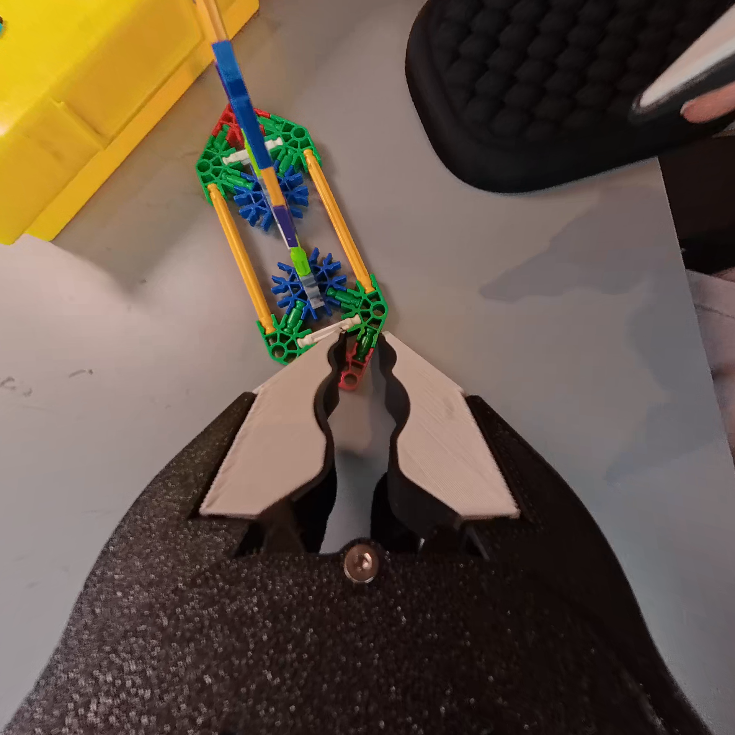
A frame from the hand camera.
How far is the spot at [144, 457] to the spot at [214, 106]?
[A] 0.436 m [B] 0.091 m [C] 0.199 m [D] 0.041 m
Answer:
[C]
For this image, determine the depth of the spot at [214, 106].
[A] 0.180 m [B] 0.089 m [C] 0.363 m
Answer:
[A]
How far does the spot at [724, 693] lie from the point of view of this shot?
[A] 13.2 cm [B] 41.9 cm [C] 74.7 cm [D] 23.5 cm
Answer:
[A]
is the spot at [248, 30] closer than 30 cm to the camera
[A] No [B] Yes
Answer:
[B]
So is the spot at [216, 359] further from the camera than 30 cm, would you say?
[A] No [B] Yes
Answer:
[A]
